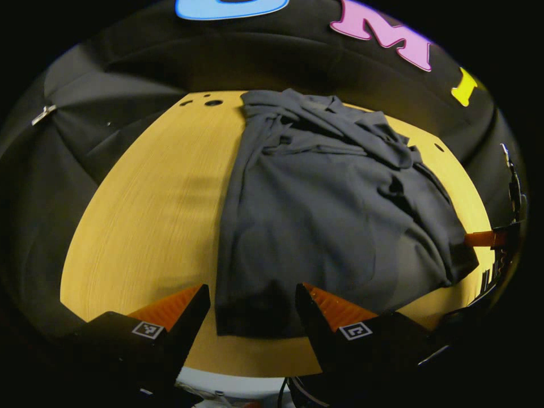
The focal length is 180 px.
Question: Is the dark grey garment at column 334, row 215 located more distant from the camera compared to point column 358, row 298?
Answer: yes

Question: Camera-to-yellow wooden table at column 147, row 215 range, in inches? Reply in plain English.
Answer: The camera's distance to the yellow wooden table at column 147, row 215 comes out to 8.0 inches.

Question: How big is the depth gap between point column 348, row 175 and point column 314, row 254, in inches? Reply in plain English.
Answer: The front-to-back separation from point column 314, row 254 back to point column 348, row 175 is 2.2 inches.

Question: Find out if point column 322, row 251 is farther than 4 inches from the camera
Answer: yes

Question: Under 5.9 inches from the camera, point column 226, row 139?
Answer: no

